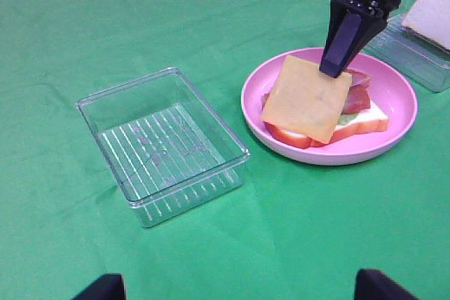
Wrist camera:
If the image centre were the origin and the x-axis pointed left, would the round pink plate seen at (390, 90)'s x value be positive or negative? negative
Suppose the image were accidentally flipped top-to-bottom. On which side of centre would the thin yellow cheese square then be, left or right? right
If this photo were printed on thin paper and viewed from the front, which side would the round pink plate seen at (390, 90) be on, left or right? right
